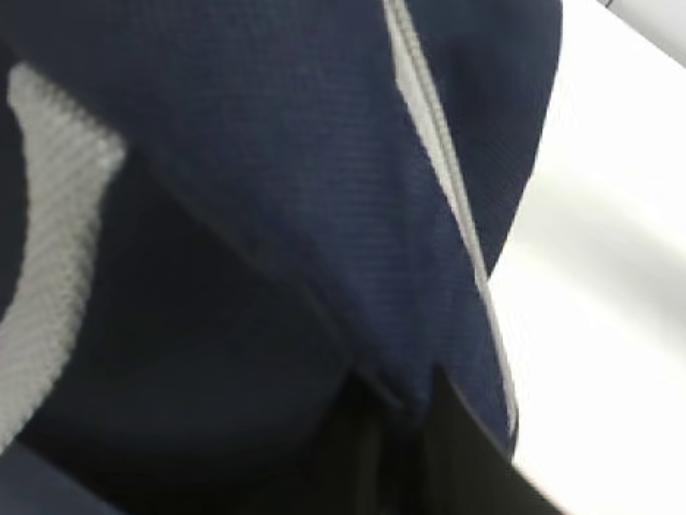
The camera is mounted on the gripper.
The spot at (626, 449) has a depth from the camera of 334 millimeters.
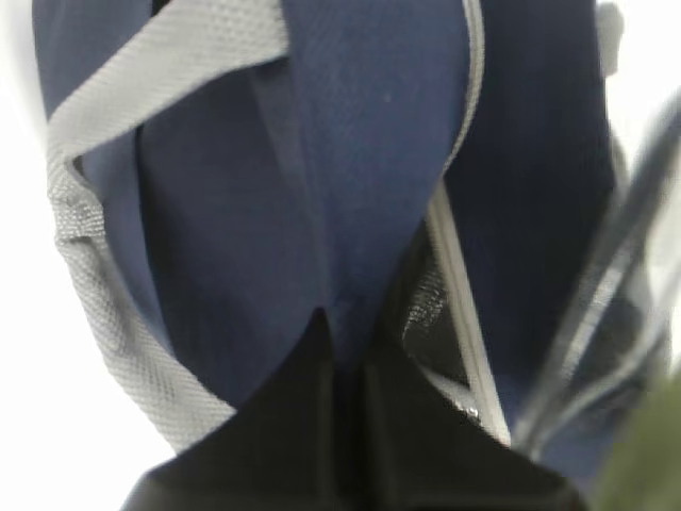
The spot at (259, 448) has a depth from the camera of 64 millimeters.
